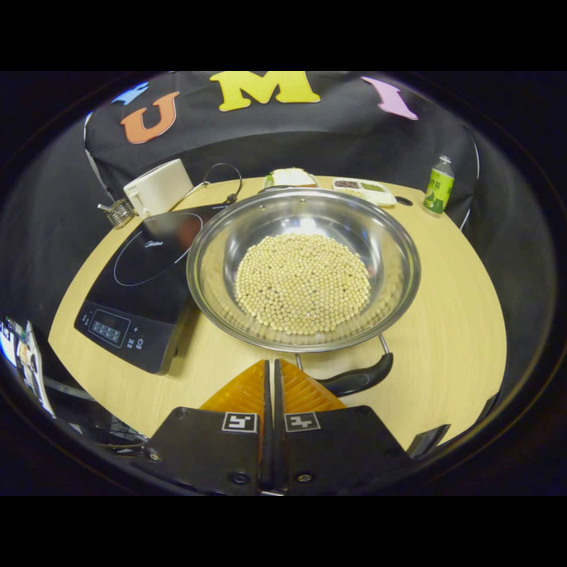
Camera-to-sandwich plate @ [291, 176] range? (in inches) 17.5 inches, roughly.
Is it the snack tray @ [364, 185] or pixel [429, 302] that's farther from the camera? The snack tray @ [364, 185] lies farther out.
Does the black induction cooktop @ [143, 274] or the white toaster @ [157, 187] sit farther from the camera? The white toaster, it's more distant.
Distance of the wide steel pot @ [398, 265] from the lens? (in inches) Close to 8.3 inches.
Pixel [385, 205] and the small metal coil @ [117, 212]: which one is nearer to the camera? Should be pixel [385, 205].
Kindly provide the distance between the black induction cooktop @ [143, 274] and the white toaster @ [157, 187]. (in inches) Roughly 14.0 inches in a straight line.
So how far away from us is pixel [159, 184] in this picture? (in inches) The camera is 15.3 inches from pixel [159, 184].
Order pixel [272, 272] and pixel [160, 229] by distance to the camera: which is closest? Pixel [272, 272], by the look of it.
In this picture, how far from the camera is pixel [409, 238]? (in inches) 8.1 inches.
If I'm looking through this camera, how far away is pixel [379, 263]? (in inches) About 9.5 inches from the camera.
